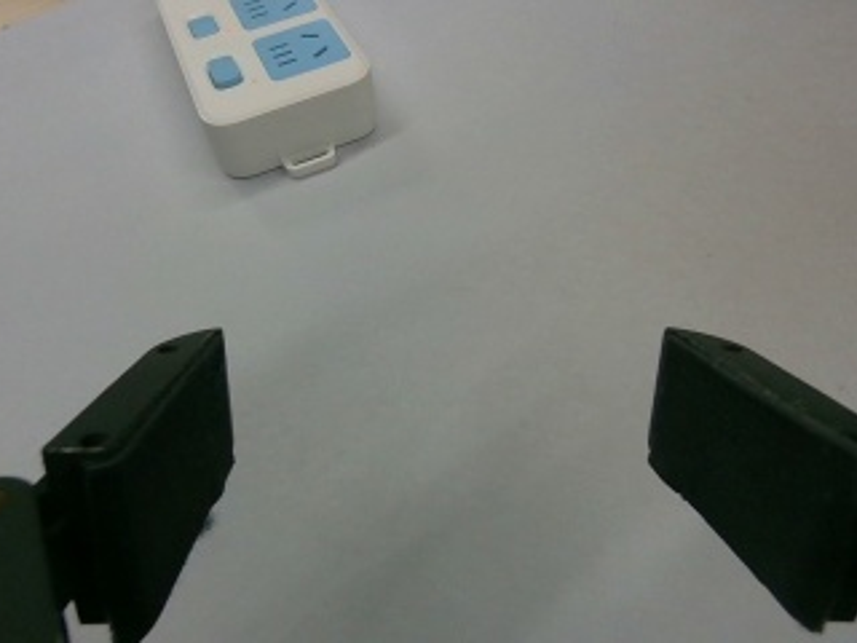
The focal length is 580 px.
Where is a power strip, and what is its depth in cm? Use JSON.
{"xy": [271, 60], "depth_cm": 23.8}
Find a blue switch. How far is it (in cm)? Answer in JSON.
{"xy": [223, 73], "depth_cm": 23.4}
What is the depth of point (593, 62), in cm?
27.0
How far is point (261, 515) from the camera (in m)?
0.16
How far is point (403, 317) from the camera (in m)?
0.20
